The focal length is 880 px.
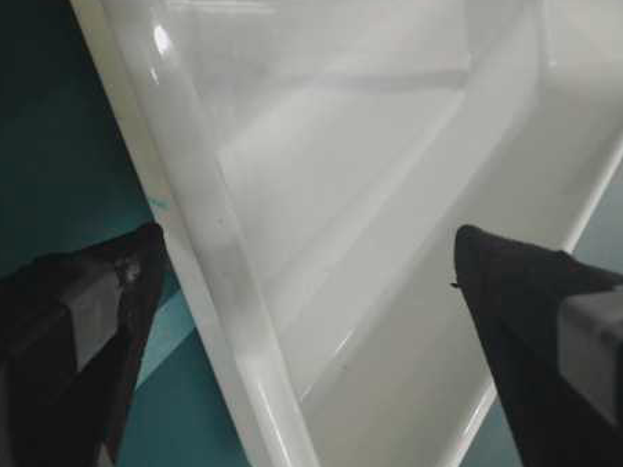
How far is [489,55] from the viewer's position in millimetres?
320

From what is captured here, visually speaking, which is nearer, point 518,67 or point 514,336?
point 514,336

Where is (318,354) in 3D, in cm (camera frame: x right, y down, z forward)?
(0.2, 3.4, 24.6)

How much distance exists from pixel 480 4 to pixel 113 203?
0.588ft

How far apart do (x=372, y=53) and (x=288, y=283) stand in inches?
2.82

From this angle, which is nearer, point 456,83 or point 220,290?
point 220,290

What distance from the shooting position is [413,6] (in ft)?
0.87

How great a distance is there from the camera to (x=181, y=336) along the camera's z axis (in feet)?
0.67

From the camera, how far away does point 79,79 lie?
166mm

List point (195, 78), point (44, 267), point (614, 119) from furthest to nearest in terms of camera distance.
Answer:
point (614, 119), point (195, 78), point (44, 267)

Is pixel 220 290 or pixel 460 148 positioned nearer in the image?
pixel 220 290

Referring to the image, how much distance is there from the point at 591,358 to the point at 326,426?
0.15 meters

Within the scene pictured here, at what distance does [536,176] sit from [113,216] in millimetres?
199

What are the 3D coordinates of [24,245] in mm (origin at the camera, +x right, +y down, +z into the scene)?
(-52, 2, 160)

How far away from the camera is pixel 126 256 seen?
0.456 feet

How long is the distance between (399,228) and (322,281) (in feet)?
0.15

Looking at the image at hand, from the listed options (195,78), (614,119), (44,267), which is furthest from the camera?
(614,119)

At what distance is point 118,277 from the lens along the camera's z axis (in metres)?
0.13

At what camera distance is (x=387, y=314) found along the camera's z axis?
0.27 m

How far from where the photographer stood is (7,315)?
102 mm

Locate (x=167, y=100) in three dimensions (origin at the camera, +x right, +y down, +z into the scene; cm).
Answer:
(-2.3, -2.2, 14.3)

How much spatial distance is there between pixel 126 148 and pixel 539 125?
220 mm

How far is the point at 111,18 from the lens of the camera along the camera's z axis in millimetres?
136
